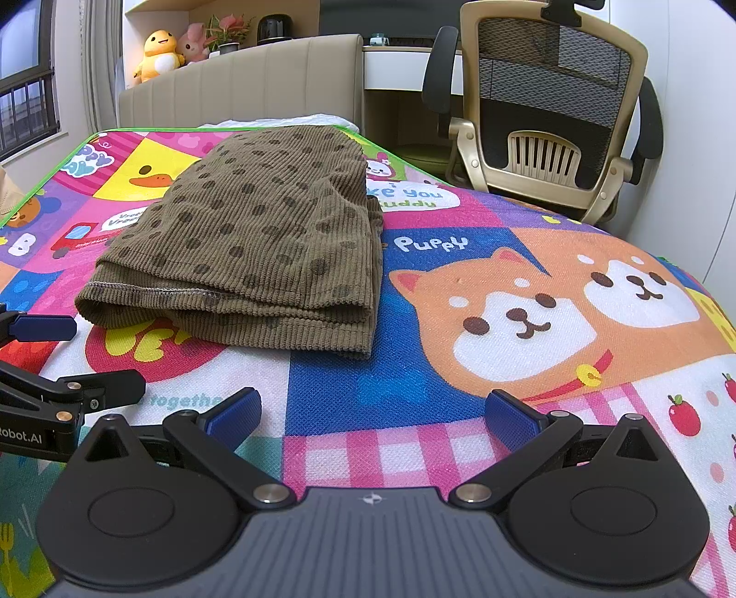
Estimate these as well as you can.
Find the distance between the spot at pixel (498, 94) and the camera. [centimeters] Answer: Around 67.2cm.
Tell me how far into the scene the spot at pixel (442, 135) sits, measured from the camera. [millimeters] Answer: Around 804mm.
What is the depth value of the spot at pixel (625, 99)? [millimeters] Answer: Around 528mm.
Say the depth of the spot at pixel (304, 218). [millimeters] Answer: Around 206mm.
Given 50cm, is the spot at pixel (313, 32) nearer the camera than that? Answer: No.
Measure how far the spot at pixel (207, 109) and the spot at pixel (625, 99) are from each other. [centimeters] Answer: Around 150.2cm.
